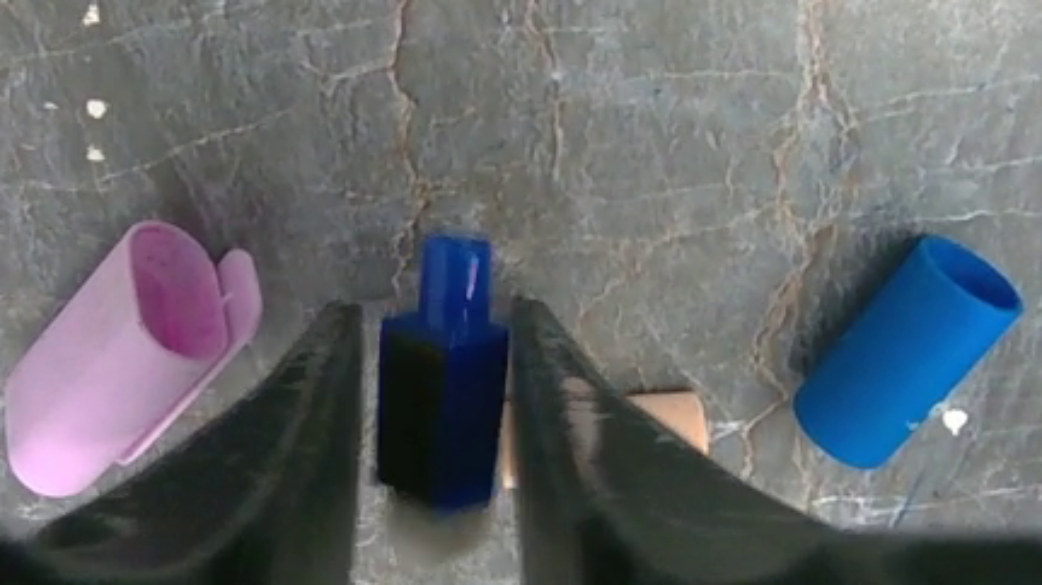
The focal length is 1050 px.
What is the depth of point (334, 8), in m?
0.13
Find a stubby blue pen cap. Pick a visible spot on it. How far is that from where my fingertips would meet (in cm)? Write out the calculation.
Where the fingertips would meet: at (435, 320), depth ≈ 14.9 cm
Stubby blue pen cap: at (941, 313), depth ≈ 13.1 cm
Forward = object depth - fingertip depth = 13.1 - 14.9 = -1.8 cm
Right of the fingertips ≈ 6.4 cm
Down from the fingertips ≈ -0.3 cm
Distance = √(forward² + right² + down²) = √((-1.8)² + 6.4² + (-0.3)²) = 6.7 cm
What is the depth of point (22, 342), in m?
0.16
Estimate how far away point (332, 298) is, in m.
0.15
